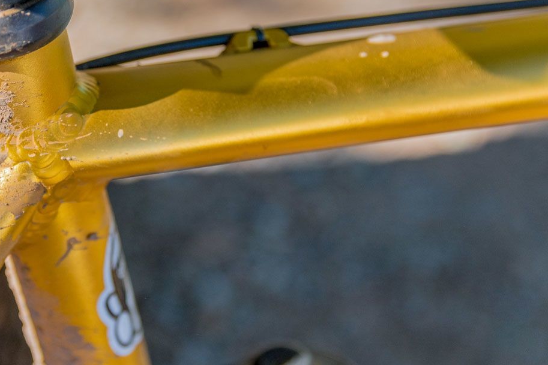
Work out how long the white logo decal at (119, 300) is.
Estimated 0.033 m.
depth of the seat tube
It's 0.259 m away.
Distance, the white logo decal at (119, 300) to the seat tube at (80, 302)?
About 0.012 m apart.
